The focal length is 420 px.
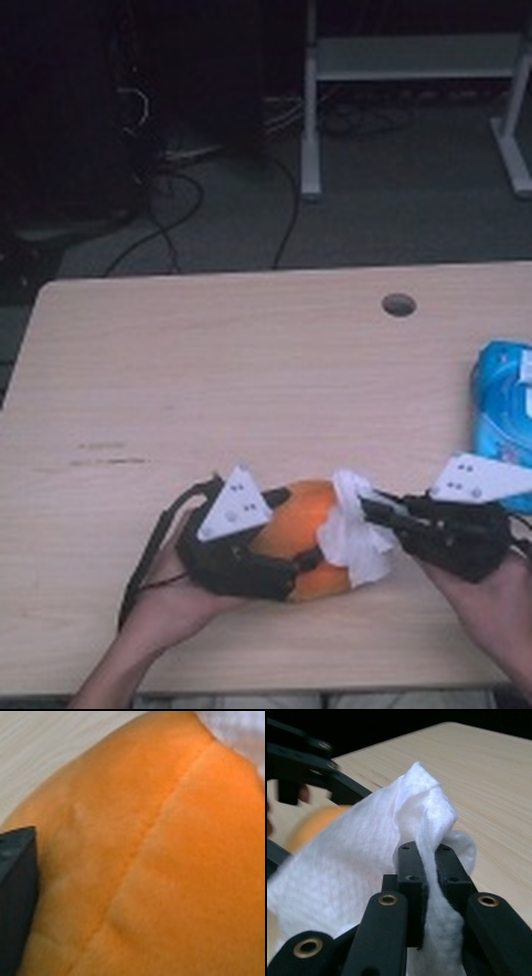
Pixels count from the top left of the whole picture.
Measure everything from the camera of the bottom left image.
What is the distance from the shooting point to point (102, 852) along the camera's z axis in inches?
3.23

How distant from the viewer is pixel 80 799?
0.092m

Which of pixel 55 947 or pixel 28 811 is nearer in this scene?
pixel 55 947

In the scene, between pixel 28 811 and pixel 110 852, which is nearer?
pixel 110 852

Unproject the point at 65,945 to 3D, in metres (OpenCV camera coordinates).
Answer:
(-0.012, 0.019, 0.079)

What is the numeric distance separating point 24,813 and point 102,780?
2.4 cm

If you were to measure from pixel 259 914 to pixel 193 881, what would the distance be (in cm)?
1.4

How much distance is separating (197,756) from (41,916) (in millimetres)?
45

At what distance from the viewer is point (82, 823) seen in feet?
0.290

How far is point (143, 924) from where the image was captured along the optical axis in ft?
0.249

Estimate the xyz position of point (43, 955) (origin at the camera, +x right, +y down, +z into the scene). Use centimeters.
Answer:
(-1.7, 2.1, 8.0)

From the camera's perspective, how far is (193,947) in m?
0.076

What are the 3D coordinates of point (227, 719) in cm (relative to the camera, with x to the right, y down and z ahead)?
(2.0, -2.6, 8.7)

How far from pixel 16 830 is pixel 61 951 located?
0.028 meters

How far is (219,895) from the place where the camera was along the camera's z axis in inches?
3.06

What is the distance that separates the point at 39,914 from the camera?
8.6 centimetres

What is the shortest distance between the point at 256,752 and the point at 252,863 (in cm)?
2.3

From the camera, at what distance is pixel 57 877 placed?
0.087 meters

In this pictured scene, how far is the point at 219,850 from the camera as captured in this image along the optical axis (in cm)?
7.9

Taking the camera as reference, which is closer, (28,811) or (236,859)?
(236,859)
